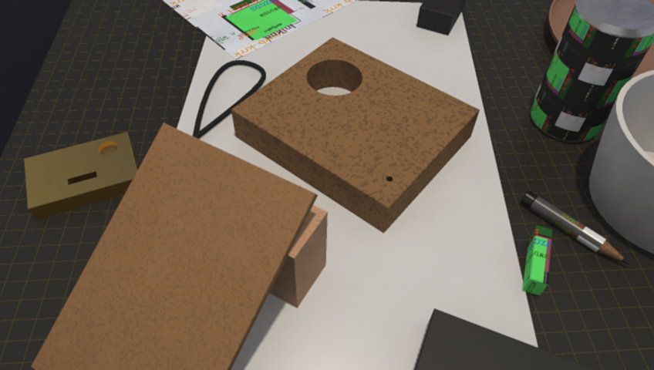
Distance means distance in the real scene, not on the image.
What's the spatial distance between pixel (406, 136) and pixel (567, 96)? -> 14.7 centimeters
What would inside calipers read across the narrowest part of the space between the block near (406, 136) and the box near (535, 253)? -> 9.2 centimeters
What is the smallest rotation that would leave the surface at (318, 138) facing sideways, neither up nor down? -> 90°
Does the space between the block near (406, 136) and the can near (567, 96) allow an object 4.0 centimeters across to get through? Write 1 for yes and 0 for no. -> 1
